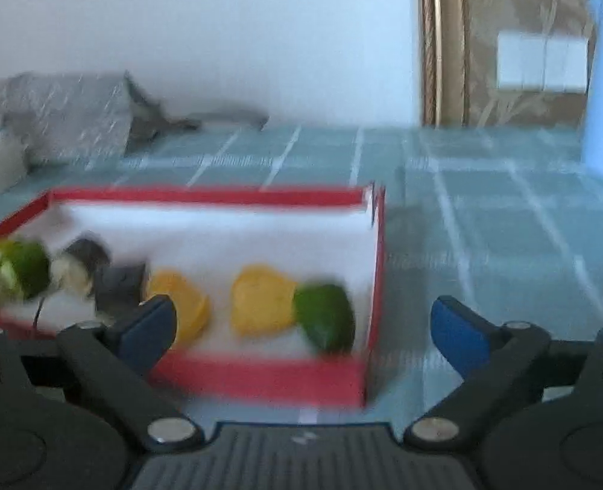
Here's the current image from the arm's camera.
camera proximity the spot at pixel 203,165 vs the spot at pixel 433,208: the spot at pixel 433,208
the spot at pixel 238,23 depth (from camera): 74.4 centimeters
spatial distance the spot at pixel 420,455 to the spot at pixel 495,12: 73.0 centimeters
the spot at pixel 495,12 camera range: 59.7 centimeters
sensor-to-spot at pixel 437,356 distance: 22.6 centimeters
